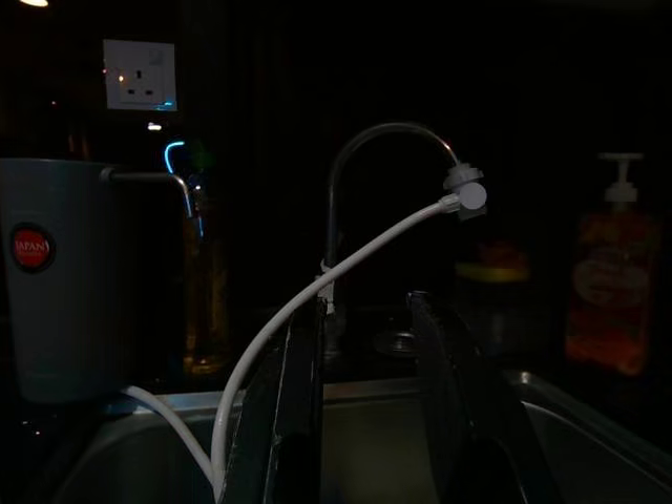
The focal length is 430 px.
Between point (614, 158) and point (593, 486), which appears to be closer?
point (593, 486)

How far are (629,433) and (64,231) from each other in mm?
583

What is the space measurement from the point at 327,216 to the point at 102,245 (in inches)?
10.02

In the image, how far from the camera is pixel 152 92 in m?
0.53

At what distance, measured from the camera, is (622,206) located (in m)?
0.54

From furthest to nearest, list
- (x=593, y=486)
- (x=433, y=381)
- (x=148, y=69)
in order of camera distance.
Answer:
(x=148, y=69) → (x=593, y=486) → (x=433, y=381)

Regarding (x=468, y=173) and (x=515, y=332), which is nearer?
(x=468, y=173)

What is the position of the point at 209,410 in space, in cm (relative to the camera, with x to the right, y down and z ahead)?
(-14.5, 19.0, 47.7)

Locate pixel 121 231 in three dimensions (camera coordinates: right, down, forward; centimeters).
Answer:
(-22.7, -1.0, 44.4)

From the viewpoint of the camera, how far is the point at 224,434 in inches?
13.51

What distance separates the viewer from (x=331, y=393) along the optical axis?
1.672 feet

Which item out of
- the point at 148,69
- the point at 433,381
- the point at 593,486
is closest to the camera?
the point at 433,381

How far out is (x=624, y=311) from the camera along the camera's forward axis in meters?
0.53

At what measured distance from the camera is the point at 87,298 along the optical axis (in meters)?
0.43

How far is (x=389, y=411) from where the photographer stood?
1.677 ft

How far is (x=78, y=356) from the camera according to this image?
427mm

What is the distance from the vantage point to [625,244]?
52.7 centimetres

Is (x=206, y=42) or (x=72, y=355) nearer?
(x=72, y=355)

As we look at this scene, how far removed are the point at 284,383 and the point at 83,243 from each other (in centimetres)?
42.2

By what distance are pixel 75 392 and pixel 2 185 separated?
21.5 cm

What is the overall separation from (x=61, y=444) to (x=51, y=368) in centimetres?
8.0

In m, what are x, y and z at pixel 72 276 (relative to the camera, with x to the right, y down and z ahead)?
(-0.262, 0.035, 0.418)

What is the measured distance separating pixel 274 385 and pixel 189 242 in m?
0.45
